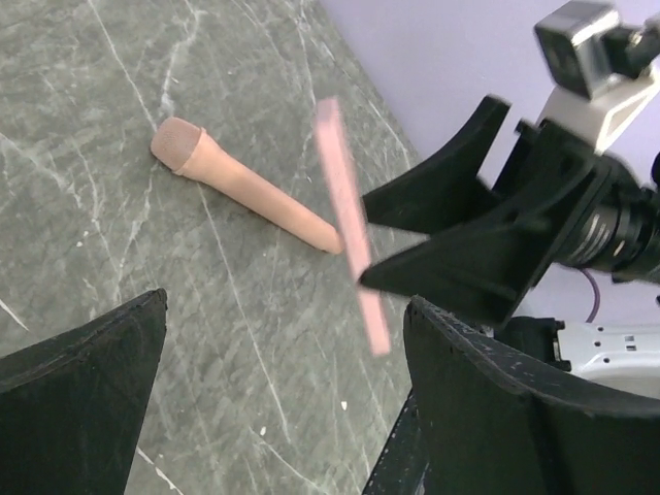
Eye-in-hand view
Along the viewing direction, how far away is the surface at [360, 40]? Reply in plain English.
Around 71.8 cm.
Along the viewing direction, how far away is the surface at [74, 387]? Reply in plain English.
Around 8.8 cm.
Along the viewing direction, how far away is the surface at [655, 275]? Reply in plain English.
Around 27.1 cm.
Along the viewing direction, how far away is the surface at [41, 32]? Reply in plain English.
Around 36.8 cm.
